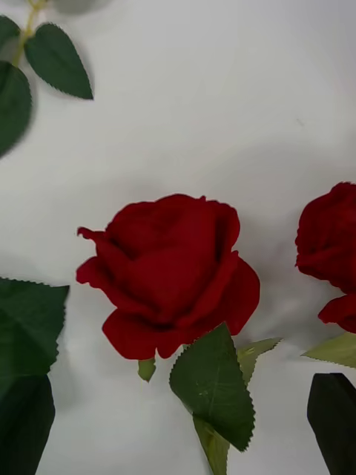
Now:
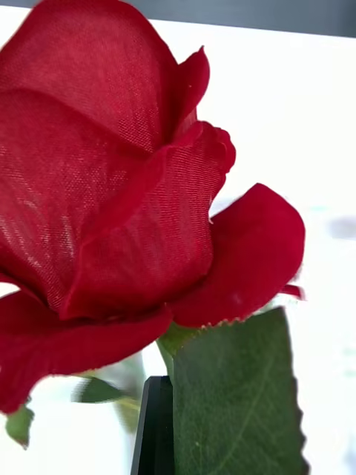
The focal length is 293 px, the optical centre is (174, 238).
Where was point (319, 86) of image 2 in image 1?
out of view
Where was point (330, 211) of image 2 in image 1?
out of view
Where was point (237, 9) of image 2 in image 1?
out of view
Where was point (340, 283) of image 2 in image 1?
out of view
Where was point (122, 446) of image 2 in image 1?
out of view
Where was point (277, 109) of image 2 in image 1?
out of view
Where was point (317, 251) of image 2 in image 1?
out of view
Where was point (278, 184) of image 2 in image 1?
out of view
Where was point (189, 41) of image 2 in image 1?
out of view
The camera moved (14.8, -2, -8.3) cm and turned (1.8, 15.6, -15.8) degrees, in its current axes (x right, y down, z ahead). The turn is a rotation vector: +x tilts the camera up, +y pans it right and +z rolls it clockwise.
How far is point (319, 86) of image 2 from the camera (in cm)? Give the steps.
In image 1: out of view, so can't triangulate
Depth by eye ≈ 35.4 cm
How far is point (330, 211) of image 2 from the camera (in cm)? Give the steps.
In image 1: out of view, so can't triangulate
Depth by eye ≈ 34.7 cm
